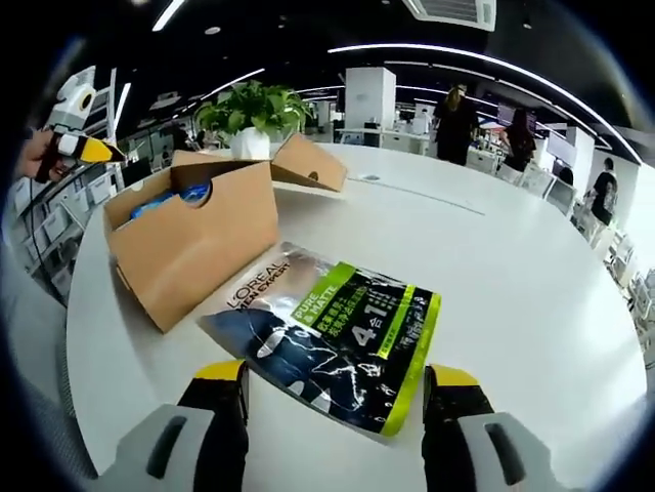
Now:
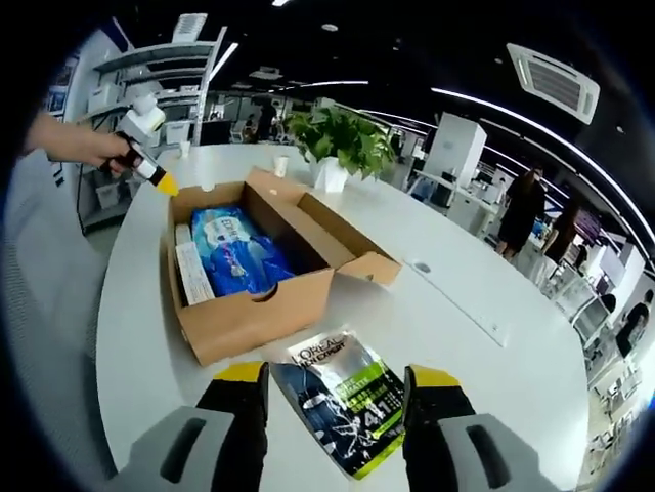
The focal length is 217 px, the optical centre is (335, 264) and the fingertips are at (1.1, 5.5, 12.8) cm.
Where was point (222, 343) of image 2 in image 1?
[174, 278]
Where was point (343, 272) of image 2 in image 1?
[280, 165]
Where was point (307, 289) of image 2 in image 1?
[247, 189]
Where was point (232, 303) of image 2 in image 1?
[167, 214]
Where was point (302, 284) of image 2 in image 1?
[238, 181]
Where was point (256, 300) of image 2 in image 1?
[193, 207]
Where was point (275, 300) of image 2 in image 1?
[215, 205]
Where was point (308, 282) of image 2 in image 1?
[245, 178]
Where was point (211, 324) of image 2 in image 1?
[148, 250]
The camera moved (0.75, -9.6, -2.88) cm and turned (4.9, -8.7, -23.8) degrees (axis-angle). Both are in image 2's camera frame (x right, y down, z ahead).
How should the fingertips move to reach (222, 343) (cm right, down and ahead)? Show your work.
Match in image 1: (174, 278)
Lens distortion: too large to triangulate
Depth ≈ 17.5 cm
Right of the camera ≈ -10.7 cm
Down from the camera ≈ 7.5 cm
From the fingertips = (right, down, depth) - fingertips = (-10.7, 7.5, 17.5) - (1.1, 5.5, 12.8) = (-11.8, 2.0, 4.7) cm
Between the fingers? no
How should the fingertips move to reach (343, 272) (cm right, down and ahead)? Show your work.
Match in image 1: (280, 165)
Lens distortion: too large to triangulate
Depth ≈ 22.9 cm
Right of the camera = (x - centre x) * depth / focal length = (343 - 335) * 22.9 / 217 = 0.8 cm
Down from the camera = (y - centre y) * depth / focal length = (272 - 264) * 22.9 / 217 = 0.8 cm
From the fingertips = (right, down, depth) - fingertips = (0.8, 0.8, 22.9) - (1.1, 5.5, 12.8) = (-0.3, -4.7, 10.1) cm
Between the fingers? no
